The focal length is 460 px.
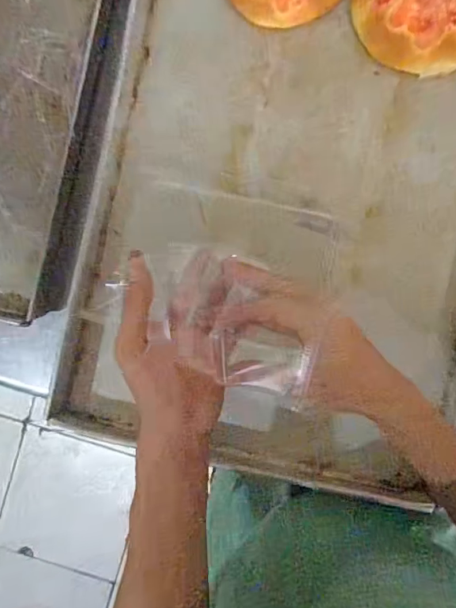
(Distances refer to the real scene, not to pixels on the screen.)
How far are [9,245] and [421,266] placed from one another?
1.421 ft

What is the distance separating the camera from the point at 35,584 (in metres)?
1.596

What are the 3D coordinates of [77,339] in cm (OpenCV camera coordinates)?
(-15.3, 3.8, 49.3)

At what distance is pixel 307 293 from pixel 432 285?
13.1 cm

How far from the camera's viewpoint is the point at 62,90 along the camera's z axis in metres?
0.502

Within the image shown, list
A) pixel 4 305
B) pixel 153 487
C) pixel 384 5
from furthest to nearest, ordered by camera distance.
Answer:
pixel 4 305 → pixel 384 5 → pixel 153 487

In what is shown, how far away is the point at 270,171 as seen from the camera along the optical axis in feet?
1.585

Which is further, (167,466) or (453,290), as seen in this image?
(453,290)

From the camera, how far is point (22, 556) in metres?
1.596

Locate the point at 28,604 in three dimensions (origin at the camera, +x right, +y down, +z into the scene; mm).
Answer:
(-661, 1011, 1586)

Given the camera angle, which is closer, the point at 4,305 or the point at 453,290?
the point at 453,290

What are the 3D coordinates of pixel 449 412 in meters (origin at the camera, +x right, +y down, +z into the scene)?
(0.227, 0.112, 0.446)

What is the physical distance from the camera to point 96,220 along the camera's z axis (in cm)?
48.1

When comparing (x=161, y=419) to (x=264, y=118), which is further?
(x=264, y=118)

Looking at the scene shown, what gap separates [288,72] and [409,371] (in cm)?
33.3

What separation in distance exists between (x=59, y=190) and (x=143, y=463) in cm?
29.5

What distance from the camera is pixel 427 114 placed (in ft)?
1.518

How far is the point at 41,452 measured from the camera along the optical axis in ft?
4.984

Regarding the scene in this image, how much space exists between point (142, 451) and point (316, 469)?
0.213 metres

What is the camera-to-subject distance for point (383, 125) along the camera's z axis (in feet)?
1.542

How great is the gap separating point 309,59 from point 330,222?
167mm

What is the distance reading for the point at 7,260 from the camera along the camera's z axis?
511 mm

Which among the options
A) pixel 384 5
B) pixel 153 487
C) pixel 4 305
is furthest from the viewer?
pixel 4 305
